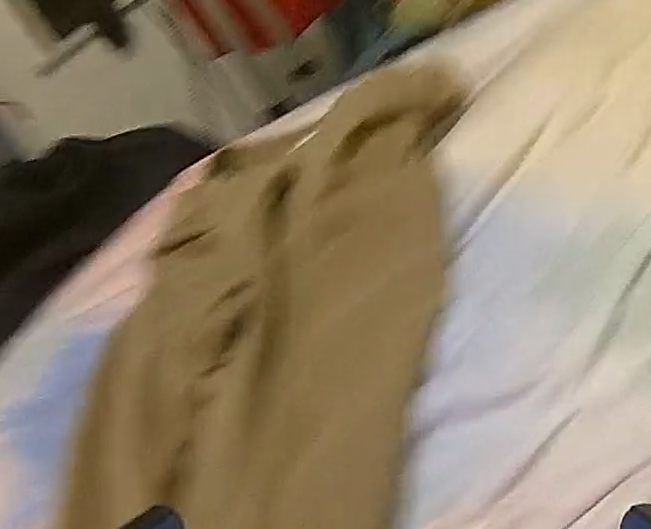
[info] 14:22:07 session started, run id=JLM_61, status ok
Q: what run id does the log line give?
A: the run id is JLM_61
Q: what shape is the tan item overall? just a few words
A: long and roughly rectangular
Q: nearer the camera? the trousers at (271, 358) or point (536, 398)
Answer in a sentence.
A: It's point (536, 398).
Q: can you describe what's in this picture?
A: a blurry shot of tan trousers laid out on a pale multicoloured bedsheet, with a dark cloth and some other items in the background.
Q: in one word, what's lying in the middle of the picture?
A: trousers
